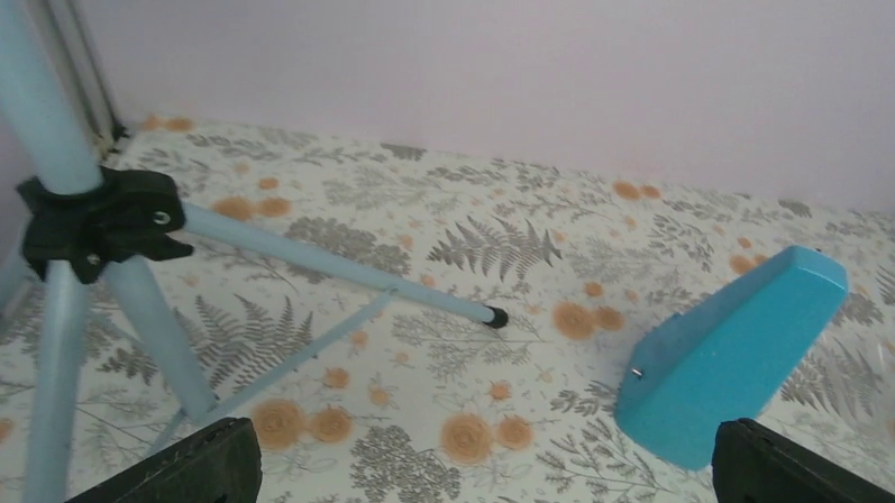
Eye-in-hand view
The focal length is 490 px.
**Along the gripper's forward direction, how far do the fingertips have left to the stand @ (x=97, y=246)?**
10.8 cm

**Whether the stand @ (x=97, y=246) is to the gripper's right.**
no

